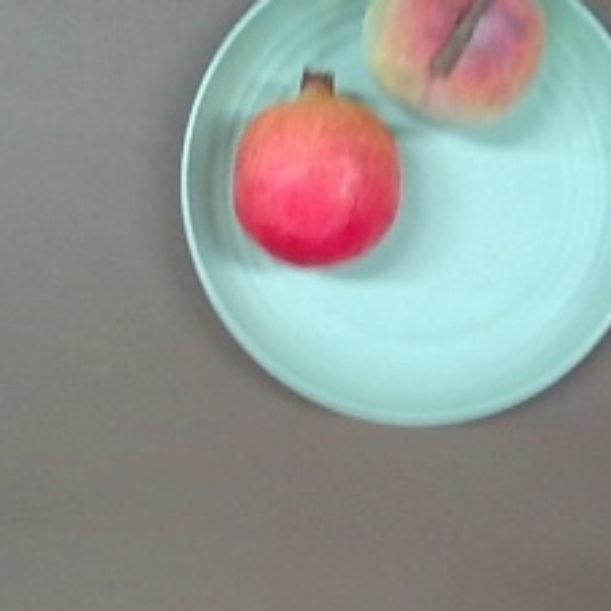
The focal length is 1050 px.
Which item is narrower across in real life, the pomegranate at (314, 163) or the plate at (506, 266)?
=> The pomegranate
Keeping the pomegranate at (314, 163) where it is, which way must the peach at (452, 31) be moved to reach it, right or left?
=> Left
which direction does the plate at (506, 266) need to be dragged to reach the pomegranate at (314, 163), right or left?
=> Left
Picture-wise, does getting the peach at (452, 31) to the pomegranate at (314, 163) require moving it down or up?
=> Down
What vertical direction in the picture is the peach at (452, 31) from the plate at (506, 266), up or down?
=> Up
